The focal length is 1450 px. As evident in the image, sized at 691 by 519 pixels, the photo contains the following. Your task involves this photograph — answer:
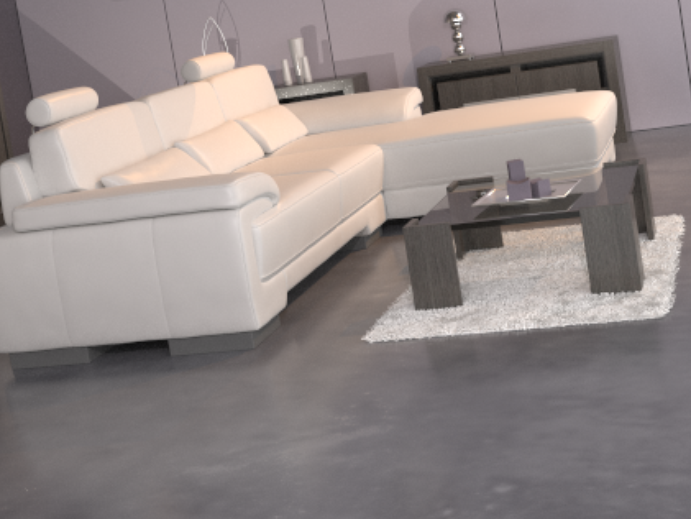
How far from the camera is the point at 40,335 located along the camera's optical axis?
4.68 meters

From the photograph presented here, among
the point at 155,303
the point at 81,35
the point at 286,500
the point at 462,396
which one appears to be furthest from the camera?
the point at 81,35

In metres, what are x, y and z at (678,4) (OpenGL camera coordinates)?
(1.83, 1.41, -8.06)

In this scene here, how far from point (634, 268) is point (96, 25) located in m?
5.29

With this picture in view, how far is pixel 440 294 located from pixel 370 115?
2277 mm

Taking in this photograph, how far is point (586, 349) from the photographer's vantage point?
396 centimetres

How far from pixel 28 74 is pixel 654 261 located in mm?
5378

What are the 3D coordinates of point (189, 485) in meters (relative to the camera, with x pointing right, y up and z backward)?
(-0.36, -0.51, -3.34)

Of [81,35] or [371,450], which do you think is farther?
[81,35]

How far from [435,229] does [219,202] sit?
689mm

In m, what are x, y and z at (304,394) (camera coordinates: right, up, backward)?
(-0.11, -0.36, -3.94)

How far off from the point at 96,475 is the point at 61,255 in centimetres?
124

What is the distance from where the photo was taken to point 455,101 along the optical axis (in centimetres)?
803

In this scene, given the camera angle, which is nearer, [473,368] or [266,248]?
[473,368]

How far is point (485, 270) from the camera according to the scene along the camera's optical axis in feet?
16.7

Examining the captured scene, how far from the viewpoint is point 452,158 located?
6.06 m

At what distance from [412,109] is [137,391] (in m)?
2.92

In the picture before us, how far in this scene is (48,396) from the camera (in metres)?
4.34

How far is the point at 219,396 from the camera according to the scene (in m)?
4.05

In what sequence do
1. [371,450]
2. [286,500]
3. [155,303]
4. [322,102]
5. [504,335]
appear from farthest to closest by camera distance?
1. [322,102]
2. [155,303]
3. [504,335]
4. [371,450]
5. [286,500]

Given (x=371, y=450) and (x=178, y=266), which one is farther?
(x=178, y=266)

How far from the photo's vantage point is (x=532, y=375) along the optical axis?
3797 millimetres

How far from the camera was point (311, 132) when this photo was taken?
22.4 feet
